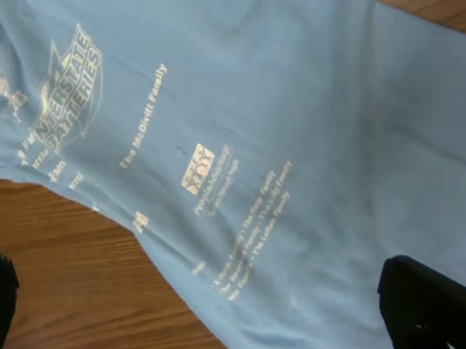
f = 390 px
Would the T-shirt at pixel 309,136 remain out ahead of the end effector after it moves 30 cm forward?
no

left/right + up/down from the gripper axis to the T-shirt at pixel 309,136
right: 8.1 cm; down: 5.0 cm

